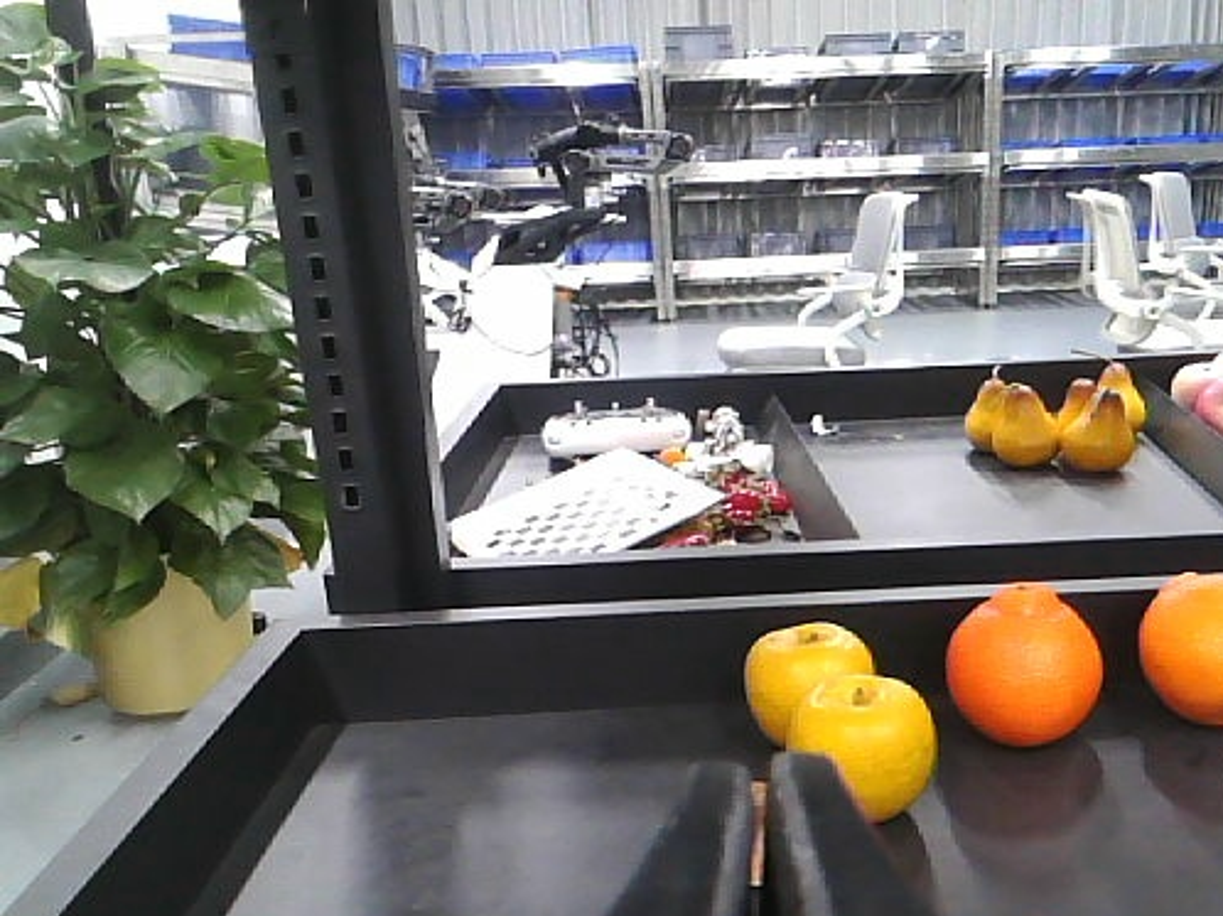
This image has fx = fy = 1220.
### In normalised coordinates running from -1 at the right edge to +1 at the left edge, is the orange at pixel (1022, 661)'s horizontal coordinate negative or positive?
Negative

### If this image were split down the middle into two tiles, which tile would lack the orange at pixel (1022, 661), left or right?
Left

